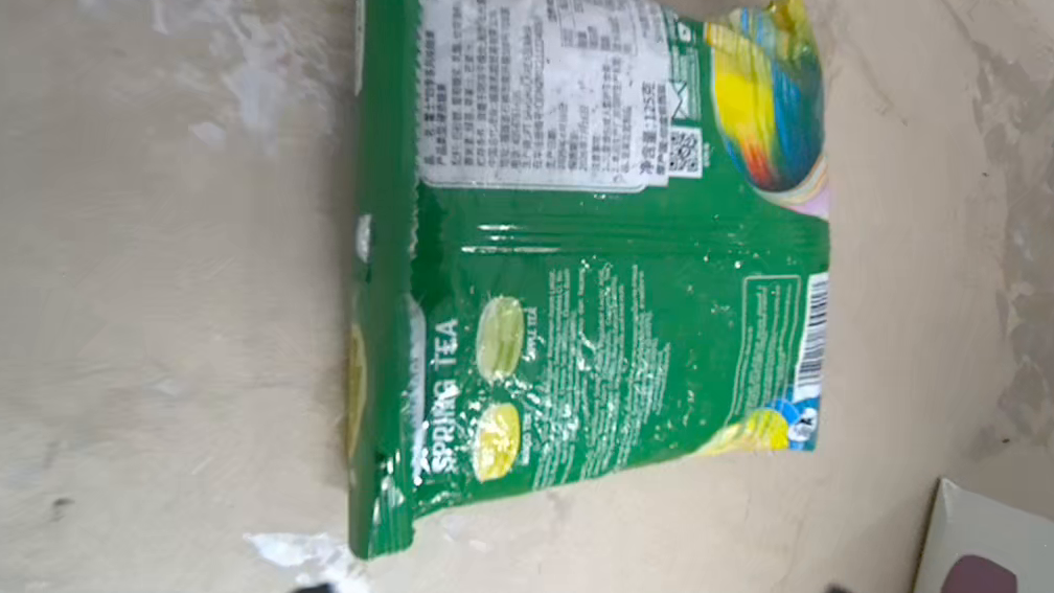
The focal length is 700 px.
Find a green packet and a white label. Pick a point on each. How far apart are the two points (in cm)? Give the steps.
Green packet: pixel (593, 158), depth ~ 16.5 cm
White label: pixel (544, 67), depth ~ 16.0 cm
Offset in the image plane ~ 2.2 cm
Depth offset = 16.5 - 16.0 = 0.5 cm
Total distance = sqrt(offset in the image plane**2 + depth offset**2) = sqrt(2.2**2 + 0.5**2) = 2.3 cm
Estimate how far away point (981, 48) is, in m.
0.313
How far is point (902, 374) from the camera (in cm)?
27.8
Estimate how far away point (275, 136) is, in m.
0.166
